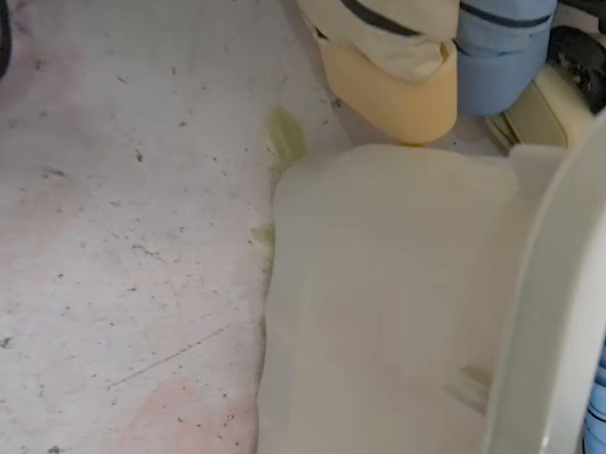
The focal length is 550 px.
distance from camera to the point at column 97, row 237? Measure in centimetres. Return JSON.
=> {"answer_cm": 18.9}
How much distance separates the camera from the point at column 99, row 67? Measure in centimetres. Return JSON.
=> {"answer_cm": 18.2}
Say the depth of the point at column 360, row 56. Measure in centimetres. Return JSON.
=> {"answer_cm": 16.7}
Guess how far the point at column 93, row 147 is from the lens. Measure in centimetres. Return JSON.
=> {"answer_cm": 18.5}
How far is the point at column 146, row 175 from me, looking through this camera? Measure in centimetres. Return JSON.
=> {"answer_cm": 19.1}
